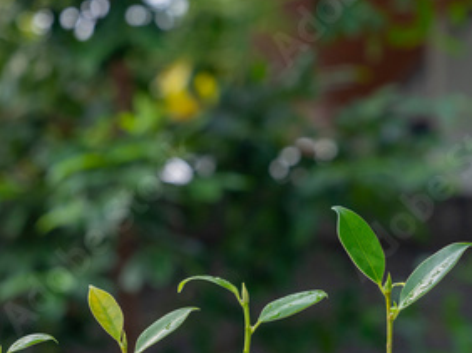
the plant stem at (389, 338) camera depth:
51cm
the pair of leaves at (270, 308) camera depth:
53cm
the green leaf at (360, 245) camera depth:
52cm
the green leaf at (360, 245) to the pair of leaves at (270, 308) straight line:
5cm
